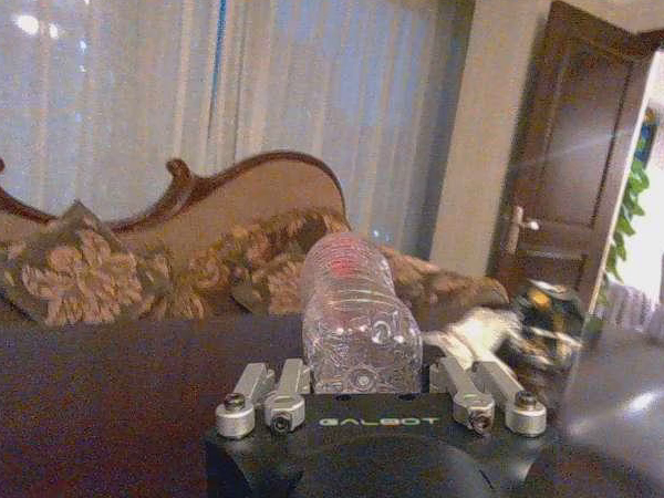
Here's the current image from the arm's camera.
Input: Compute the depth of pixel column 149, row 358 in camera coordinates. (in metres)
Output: 0.415m
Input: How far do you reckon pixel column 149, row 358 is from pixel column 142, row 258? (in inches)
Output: 43.1in
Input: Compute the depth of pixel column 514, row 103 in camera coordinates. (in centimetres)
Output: 231.8cm
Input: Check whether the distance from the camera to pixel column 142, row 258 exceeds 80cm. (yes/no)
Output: Yes
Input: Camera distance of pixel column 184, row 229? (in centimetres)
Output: 173.6cm
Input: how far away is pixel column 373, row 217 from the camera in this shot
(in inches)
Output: 121.1in
